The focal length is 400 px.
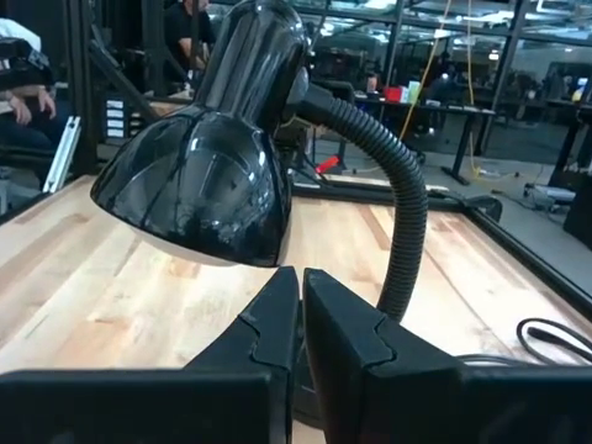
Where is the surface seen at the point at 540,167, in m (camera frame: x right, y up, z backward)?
(2.673, 0.603, -4.550)

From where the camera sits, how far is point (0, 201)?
2.383 metres

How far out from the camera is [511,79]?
14.257 ft

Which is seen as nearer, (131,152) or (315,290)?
(315,290)

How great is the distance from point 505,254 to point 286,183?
507mm

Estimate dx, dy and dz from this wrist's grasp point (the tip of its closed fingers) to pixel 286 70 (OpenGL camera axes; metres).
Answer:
(-0.009, 0.108, -0.129)

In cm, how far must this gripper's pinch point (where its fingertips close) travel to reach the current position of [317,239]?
49.0

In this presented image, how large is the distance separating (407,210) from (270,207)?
0.333ft

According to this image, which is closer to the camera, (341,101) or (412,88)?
(341,101)

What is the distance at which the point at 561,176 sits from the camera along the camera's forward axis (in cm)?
393.2

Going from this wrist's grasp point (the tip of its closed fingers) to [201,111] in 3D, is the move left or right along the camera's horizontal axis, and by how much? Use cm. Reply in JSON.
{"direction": "left", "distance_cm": 5.9}

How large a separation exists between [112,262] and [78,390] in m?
0.467

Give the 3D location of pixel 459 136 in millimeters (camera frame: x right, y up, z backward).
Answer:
(1865, 985, -4718)

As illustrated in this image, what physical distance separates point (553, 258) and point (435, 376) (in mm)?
3280

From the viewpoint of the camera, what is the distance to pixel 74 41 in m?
0.640

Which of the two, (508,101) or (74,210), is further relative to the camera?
(508,101)

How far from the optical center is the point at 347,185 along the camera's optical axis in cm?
80.7

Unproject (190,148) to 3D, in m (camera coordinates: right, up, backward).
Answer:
(-0.061, 0.042, -0.227)

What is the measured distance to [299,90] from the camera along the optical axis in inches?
9.68

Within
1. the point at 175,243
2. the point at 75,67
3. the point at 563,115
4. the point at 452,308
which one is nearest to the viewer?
the point at 175,243

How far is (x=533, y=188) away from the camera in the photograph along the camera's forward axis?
12.963ft

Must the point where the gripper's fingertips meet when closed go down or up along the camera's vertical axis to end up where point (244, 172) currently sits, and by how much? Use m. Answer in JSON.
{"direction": "up", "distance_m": 0.046}

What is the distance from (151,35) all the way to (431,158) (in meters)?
3.669

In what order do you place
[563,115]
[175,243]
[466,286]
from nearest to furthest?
[175,243] < [466,286] < [563,115]

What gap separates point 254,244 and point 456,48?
15.578ft

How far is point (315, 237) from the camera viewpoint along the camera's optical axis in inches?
23.70

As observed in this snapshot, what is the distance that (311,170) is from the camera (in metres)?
0.803
